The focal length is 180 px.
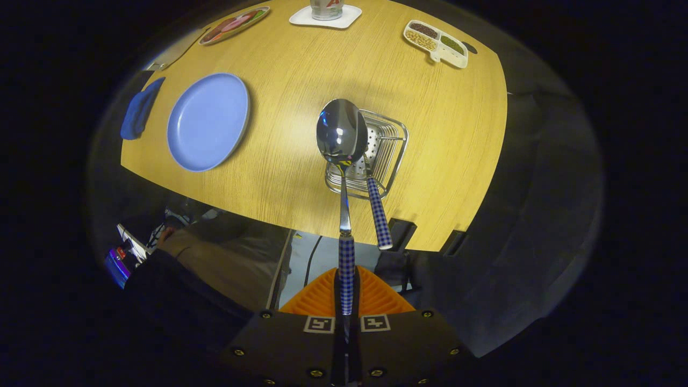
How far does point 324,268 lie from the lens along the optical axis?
54.04 inches

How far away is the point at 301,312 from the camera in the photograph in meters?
0.075

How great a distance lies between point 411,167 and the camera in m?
0.300

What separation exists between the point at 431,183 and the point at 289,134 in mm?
278

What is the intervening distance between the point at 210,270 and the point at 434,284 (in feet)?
3.396

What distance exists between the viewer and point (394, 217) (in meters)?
0.342

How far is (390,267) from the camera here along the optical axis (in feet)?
3.851

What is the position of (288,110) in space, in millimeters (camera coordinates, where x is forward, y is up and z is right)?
(236, 165, -95)

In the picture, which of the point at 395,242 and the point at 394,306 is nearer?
the point at 394,306

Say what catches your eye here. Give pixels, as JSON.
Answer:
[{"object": "wooden table", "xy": [301, 70]}, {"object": "wire cutlery holder", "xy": [389, 148]}, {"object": "patterned oval dish", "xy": [233, 24]}, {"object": "white coaster", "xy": [347, 16]}, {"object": "white divided snack tray", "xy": [436, 43]}, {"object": "fork", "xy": [378, 212]}]

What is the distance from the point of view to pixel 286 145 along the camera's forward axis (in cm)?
26.1

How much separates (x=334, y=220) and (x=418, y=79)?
0.345 m

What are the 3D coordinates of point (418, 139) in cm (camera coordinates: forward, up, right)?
(27.7, 12.4, 12.5)

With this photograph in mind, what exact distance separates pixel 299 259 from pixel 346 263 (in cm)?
134.8

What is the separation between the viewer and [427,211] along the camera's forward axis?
1.133 feet

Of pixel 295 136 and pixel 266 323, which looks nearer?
pixel 266 323

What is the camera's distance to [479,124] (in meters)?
0.265

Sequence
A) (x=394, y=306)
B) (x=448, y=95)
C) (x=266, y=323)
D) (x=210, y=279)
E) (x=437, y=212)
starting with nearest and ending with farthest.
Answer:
(x=266, y=323), (x=394, y=306), (x=210, y=279), (x=448, y=95), (x=437, y=212)
